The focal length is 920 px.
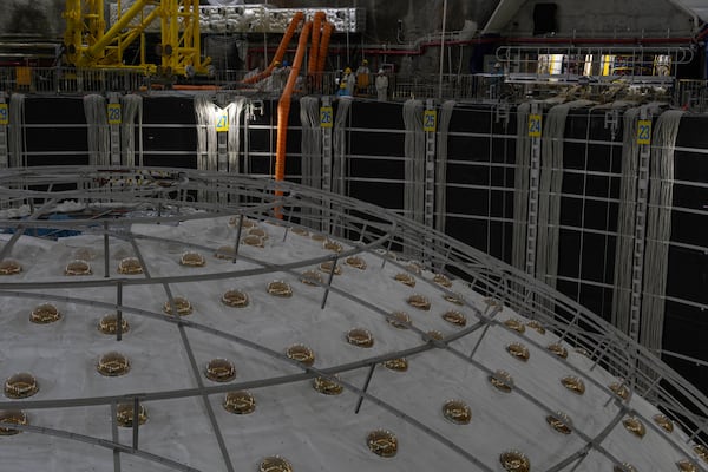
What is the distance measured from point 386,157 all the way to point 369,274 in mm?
17126

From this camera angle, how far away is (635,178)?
25.2 meters

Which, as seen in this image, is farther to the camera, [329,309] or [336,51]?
[336,51]

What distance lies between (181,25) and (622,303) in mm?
21566

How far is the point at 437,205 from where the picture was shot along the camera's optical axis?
28781 mm

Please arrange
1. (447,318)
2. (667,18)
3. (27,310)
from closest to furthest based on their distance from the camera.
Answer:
(27,310) < (447,318) < (667,18)

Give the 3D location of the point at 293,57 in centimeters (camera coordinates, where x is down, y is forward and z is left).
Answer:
(-742, 3809, 252)

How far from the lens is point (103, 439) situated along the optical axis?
24.6 feet

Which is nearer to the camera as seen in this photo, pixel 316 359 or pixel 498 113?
pixel 316 359

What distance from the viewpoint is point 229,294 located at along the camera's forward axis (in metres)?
10.2

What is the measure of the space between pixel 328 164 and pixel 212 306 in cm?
1923

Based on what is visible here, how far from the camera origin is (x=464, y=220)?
28641 millimetres

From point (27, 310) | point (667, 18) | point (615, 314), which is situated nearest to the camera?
point (27, 310)

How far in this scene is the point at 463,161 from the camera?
92.7 feet

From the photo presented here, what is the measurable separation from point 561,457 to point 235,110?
70.2 ft

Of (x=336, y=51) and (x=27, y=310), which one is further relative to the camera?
(x=336, y=51)

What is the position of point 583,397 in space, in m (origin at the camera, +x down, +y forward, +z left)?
(1.91, 10.87, -2.72)

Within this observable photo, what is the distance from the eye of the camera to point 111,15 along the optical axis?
38.7 metres

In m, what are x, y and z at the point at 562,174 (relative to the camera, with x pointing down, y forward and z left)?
(-1.80, 26.61, -6.04)

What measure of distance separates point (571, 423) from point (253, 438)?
12.2ft

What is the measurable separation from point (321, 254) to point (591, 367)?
12.9 ft

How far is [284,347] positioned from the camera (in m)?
9.55

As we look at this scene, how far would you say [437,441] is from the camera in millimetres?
8859
